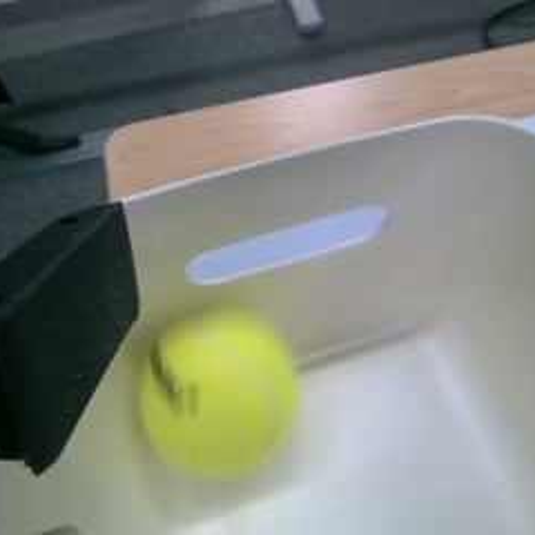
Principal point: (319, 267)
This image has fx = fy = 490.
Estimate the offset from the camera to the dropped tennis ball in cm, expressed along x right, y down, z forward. (-4.2, 5.3, 20.7)
